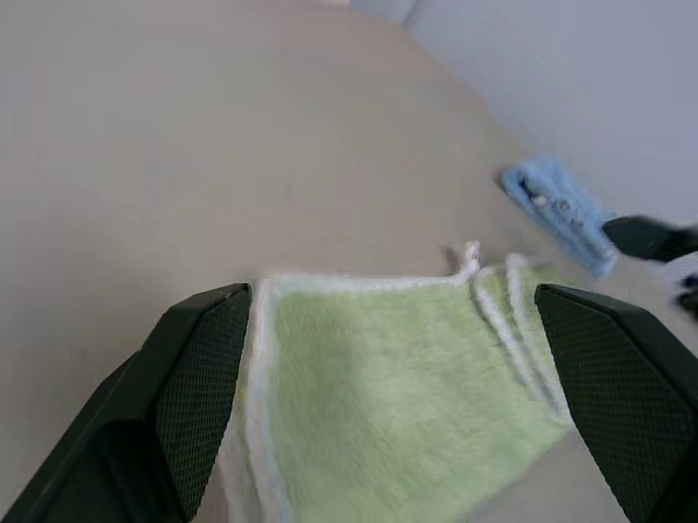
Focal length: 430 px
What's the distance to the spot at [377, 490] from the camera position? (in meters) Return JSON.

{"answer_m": 0.155}

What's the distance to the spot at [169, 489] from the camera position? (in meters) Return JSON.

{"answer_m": 0.062}

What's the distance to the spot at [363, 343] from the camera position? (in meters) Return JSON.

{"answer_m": 0.195}

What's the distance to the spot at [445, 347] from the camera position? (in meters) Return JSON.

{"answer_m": 0.226}

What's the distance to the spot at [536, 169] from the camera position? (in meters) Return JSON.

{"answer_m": 0.503}

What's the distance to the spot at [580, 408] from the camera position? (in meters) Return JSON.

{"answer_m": 0.083}

